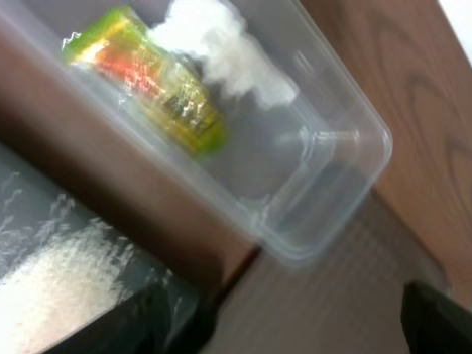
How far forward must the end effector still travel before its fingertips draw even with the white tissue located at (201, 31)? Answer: Approx. 24.8 centimeters.
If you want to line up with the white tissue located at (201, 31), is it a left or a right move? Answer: Left.
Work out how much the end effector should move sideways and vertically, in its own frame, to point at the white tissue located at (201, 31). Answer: Left: 7.2 centimeters, then up: 6.5 centimeters.
